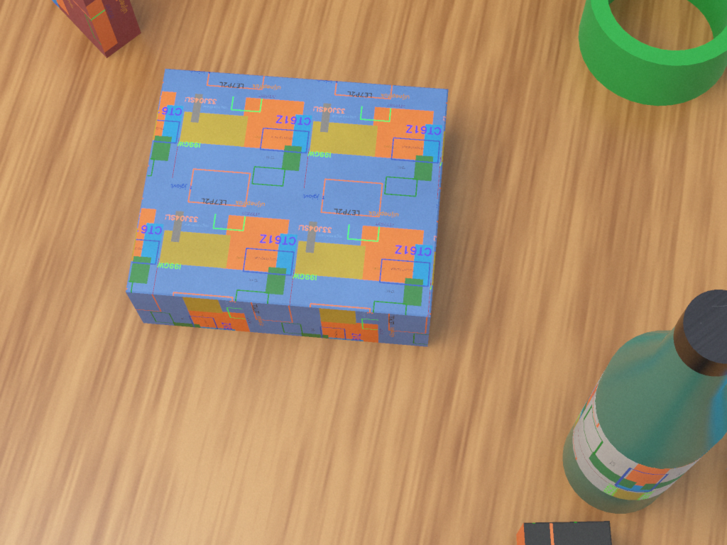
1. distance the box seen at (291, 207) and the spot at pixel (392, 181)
59 mm
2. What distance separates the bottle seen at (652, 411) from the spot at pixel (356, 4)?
381 mm
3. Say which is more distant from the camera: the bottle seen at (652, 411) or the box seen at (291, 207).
the box
